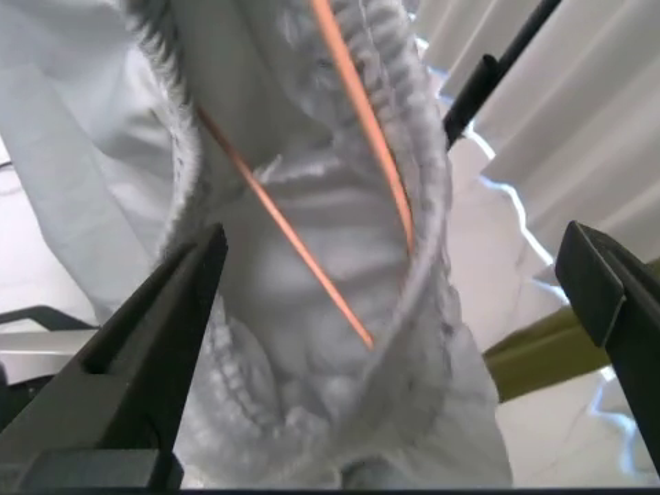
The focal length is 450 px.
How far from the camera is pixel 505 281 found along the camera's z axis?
1.376m

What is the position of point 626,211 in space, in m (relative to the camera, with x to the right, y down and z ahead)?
(0.797, -0.098, 1.129)

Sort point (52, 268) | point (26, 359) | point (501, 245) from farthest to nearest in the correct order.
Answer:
1. point (501, 245)
2. point (52, 268)
3. point (26, 359)

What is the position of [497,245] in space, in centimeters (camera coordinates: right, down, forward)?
(55.3, -0.8, 143.1)

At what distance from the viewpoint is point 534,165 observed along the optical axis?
1397 mm

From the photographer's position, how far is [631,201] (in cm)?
111.6

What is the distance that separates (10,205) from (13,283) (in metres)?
0.197

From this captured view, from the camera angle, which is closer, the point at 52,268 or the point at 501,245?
the point at 52,268

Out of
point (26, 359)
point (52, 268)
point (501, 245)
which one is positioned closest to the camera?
point (26, 359)

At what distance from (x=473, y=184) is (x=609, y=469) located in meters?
0.954

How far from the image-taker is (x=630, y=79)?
105.4cm

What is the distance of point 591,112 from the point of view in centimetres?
117.5

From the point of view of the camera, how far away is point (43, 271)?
1.061 meters

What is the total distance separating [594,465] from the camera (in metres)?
1.159

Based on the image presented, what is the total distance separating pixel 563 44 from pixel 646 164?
0.422 metres

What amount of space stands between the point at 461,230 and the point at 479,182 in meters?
0.231

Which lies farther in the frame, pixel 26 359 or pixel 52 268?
pixel 52 268

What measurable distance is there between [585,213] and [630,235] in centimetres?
16.0

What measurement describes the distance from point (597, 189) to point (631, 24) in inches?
16.65

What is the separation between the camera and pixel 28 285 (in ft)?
3.441

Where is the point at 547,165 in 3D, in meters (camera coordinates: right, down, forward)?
(0.689, -0.260, 1.350)

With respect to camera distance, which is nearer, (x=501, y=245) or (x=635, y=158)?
(x=635, y=158)

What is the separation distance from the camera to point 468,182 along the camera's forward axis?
1525mm
